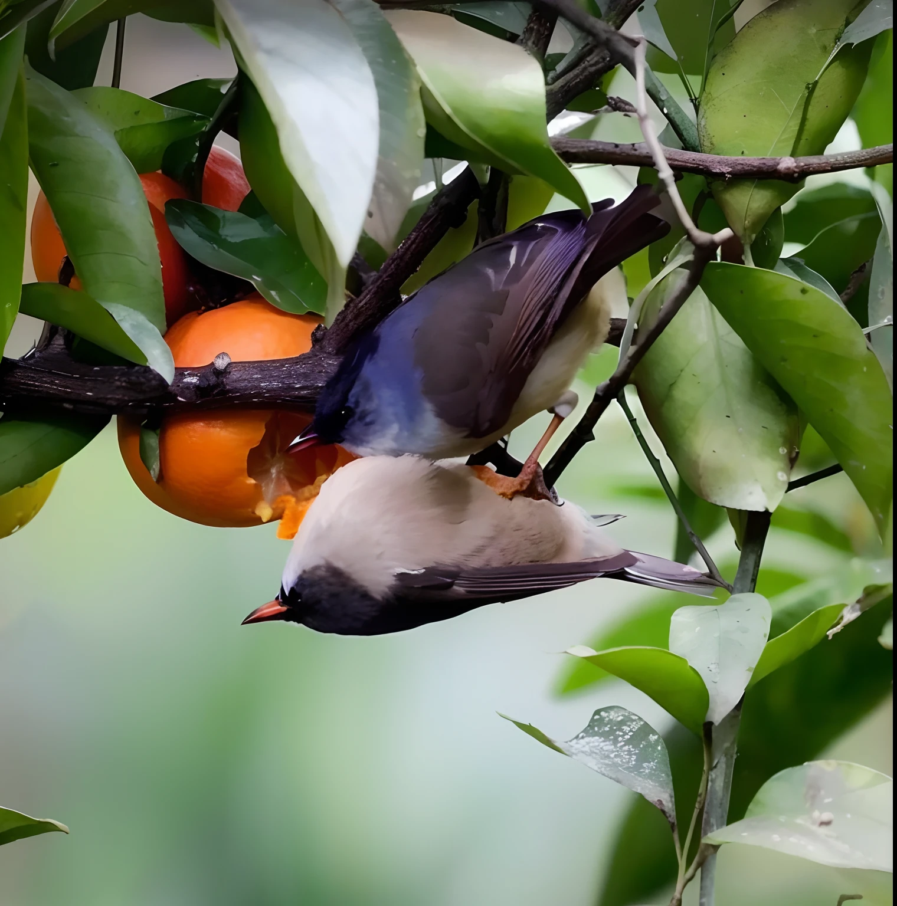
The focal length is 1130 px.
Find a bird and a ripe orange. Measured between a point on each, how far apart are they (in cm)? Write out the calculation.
Bird: at (442, 549), depth ≈ 26.0 cm
Ripe orange: at (238, 439), depth ≈ 27.0 cm
Difference in the image plane ≈ 5.5 cm
Depth difference = 27.0 - 26.0 = 1.0 cm
Total distance = √(difference in the image plane² + depth difference²) = √(5.5² + 1.0²) = 5.6 cm
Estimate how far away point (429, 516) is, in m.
0.261
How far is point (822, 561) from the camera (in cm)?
33.1
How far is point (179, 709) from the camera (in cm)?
32.9
